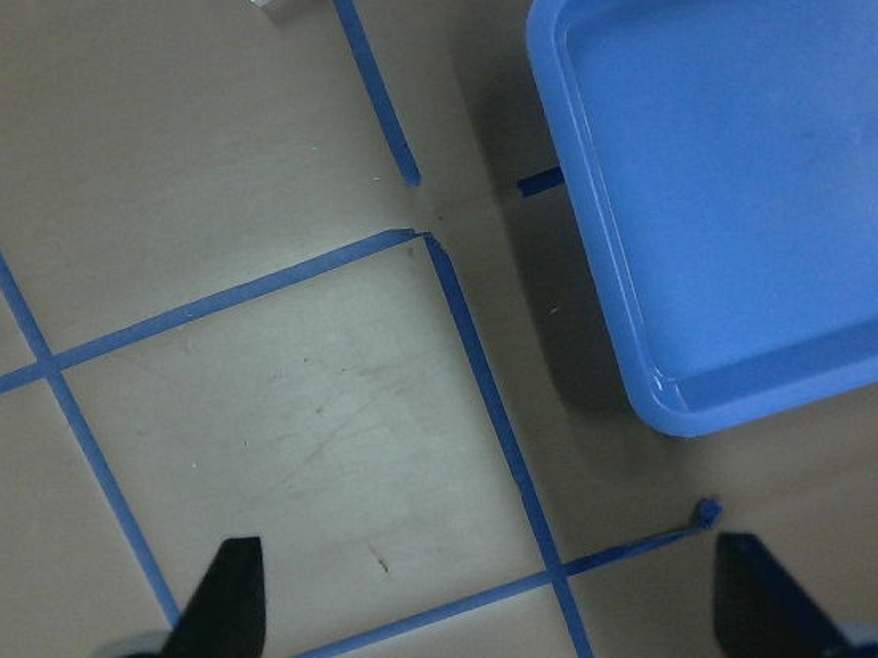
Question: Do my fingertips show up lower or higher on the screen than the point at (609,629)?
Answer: higher

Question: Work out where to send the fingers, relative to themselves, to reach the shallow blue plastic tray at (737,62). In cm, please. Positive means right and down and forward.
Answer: (+15.2, -14.8, +26.6)

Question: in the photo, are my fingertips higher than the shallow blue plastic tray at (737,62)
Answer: no

